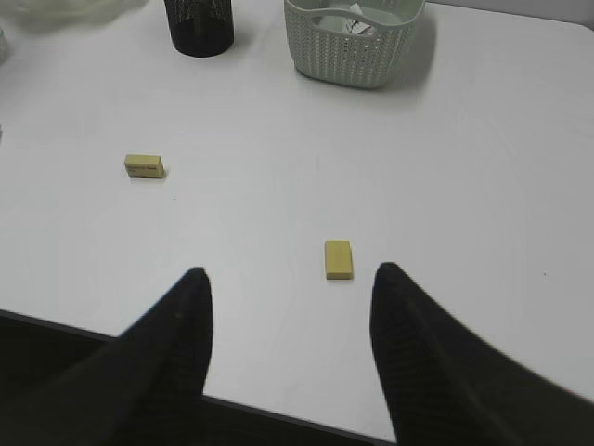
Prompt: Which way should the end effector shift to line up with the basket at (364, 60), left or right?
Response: Going by the photo, right.

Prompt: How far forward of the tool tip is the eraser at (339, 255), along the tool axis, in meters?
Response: Approx. 0.223 m.

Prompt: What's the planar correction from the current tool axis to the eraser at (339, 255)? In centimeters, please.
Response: The sideways and vertical offset from the gripper's axis to the eraser at (339, 255) is 4.0 cm right and 11.9 cm down.

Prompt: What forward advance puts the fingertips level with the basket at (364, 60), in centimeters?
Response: It's 40.8 cm.

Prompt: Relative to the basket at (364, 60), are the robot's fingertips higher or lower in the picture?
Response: The robot's fingertips are lower in the picture.

